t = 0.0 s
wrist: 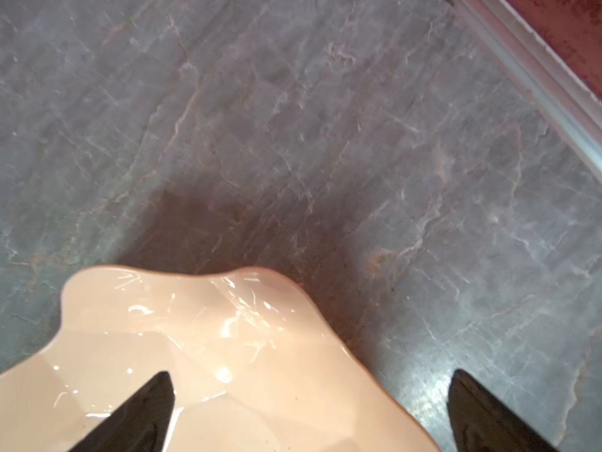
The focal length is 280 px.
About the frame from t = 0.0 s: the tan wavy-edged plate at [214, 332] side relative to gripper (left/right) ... Left.
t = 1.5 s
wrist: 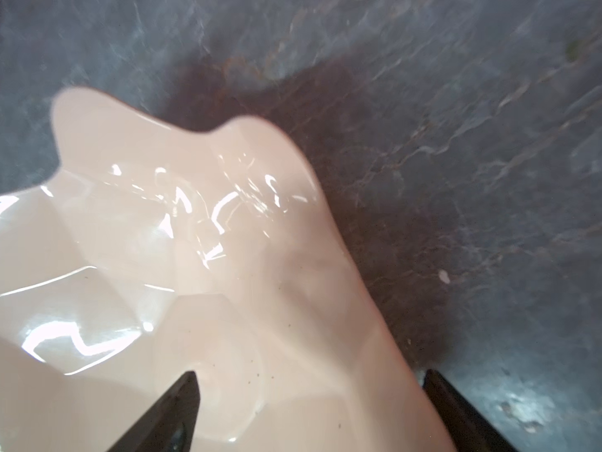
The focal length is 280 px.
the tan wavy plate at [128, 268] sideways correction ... Left by 104 millimetres.
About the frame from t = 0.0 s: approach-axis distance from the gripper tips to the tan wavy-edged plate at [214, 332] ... 75 millimetres.
